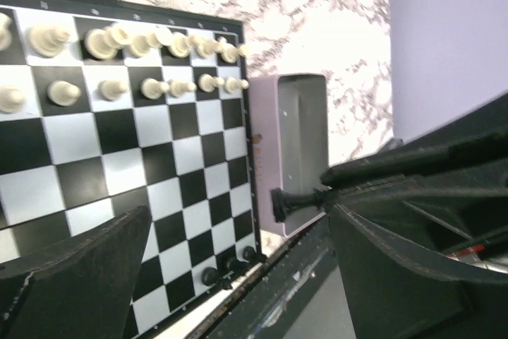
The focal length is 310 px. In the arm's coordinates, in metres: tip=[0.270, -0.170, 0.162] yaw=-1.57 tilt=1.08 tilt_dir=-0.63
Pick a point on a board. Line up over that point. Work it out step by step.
Board: pixel (58, 166)
Spot straight below the gripper: (117, 188)
Offset right in the image ≈ -0.040 m
Offset up in the image ≈ 0.019 m
Image right, in the arm's axes = (cos(yaw), sin(yaw)) = (cos(-1.57), sin(-1.57)) = (0.001, -1.000)
Image up, in the arm's axes = (-sin(yaw), cos(yaw)) = (1.000, 0.001)
Move = offset right × image right + offset up × image up = -0.040 × (0.001, -1.000) + 0.019 × (1.000, 0.001) = (0.019, 0.040) m
Goal = tip + move = (0.270, -0.170) + (0.019, 0.040) = (0.289, -0.130) m
Length of the move = √(0.019² + 0.040²) = 0.044 m
Lined up before moving (within 0.02 m)? 0.044 ≥ 0.02, so no
